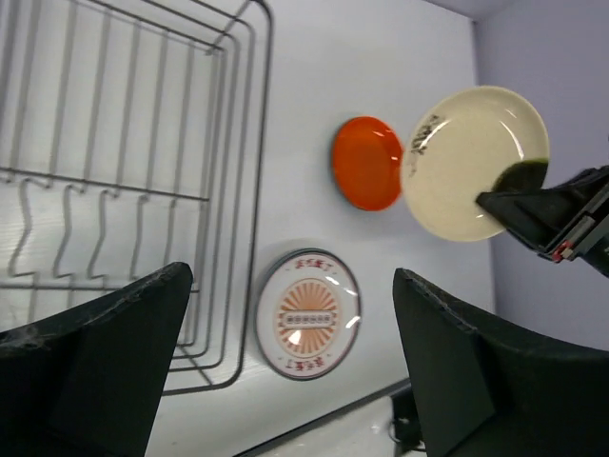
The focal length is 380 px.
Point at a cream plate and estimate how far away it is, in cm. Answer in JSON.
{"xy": [485, 129], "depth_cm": 37.1}
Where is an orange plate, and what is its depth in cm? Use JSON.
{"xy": [366, 149], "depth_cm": 60.9}
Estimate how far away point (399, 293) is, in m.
0.138
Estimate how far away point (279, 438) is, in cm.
52.0
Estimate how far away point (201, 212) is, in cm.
46.3
